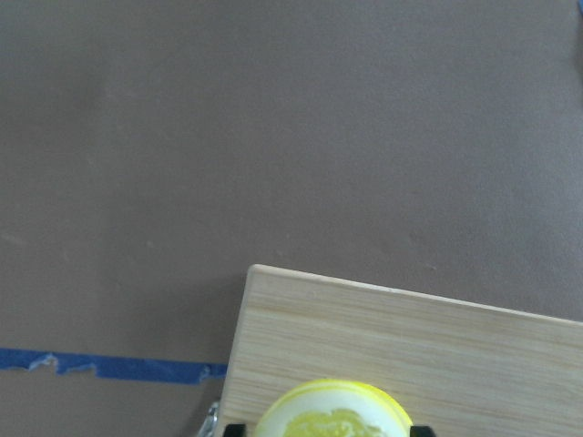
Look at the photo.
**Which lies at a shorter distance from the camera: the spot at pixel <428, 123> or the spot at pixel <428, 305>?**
the spot at pixel <428, 305>

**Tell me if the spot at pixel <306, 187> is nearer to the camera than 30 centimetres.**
yes

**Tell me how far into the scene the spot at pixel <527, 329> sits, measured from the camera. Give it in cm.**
18 centimetres

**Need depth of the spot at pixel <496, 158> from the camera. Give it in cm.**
22 centimetres

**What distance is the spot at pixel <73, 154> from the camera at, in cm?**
23 centimetres

